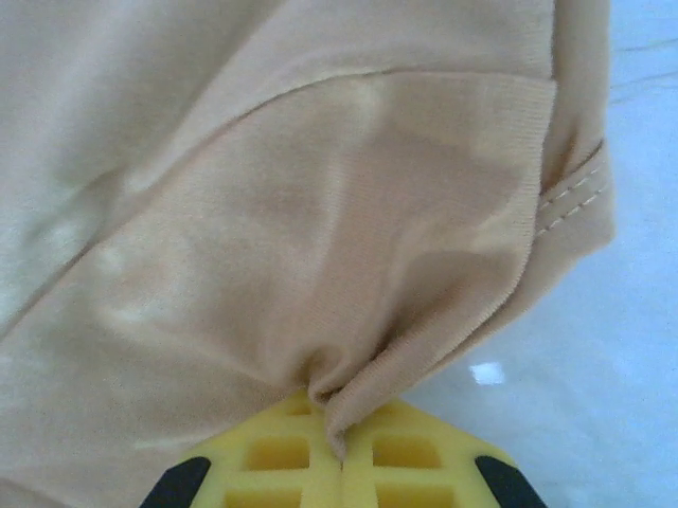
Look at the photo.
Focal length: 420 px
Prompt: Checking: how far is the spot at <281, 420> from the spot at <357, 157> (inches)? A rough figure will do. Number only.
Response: 2

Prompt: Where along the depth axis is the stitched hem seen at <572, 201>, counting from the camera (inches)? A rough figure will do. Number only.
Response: 3

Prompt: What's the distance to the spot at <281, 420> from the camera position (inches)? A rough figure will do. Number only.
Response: 3

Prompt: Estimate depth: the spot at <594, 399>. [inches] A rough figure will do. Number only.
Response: 4

